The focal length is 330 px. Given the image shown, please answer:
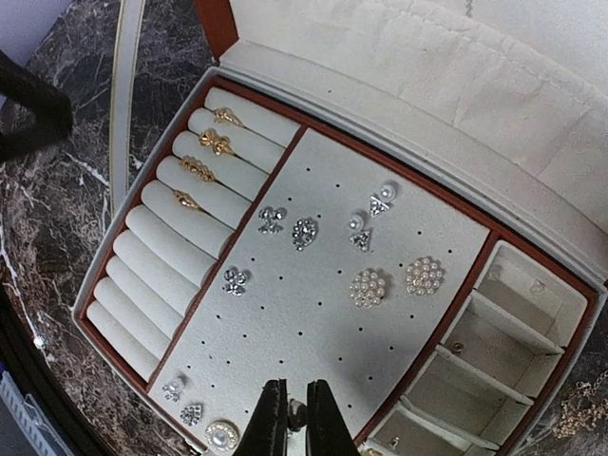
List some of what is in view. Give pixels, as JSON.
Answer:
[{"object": "pale stud", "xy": [296, 409]}]

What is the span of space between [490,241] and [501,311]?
0.028m

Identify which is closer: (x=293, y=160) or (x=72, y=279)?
(x=293, y=160)

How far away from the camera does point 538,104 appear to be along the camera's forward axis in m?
0.085

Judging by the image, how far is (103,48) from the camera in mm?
275

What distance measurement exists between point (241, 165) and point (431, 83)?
8.8 cm

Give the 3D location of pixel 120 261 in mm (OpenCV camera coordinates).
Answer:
(-91, 17, 152)

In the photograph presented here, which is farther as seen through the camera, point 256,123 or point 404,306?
point 256,123

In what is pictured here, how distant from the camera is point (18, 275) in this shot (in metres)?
0.260

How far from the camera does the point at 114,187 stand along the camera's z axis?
0.471 ft

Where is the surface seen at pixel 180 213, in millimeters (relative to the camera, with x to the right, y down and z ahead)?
(-54, -7, 146)

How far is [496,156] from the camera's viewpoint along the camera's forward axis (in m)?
0.116

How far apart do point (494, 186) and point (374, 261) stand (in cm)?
5.9

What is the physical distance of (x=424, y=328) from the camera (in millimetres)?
113

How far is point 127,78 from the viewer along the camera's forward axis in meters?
0.115

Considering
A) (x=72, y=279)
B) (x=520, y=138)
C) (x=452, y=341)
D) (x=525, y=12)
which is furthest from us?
(x=72, y=279)

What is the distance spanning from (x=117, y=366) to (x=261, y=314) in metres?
0.088

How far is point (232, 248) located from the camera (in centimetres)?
13.6
